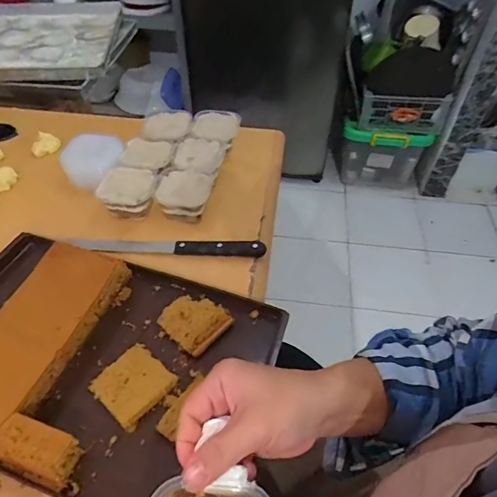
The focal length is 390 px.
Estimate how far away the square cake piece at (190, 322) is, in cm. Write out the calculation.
Edge pixels: (178, 346), (221, 305)
Physical size parallel to the image plane ≈ 6.6 cm
Size in the image = √((221 - 178)² + (346 - 305)²) = 59 px
Depth = focal length × physical size / size in the image = 390 × 6.6 / 59 = 43.6 cm
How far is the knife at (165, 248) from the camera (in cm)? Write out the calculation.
Edge pixels: (73, 245), (265, 248)
Physical size parallel to the image plane ≈ 25.4 cm
Size in the image = √((265 - 73)² + (248 - 245)²) = 192 px
Depth = focal length × physical size / size in the image = 390 × 25.4 / 192 = 51.6 cm
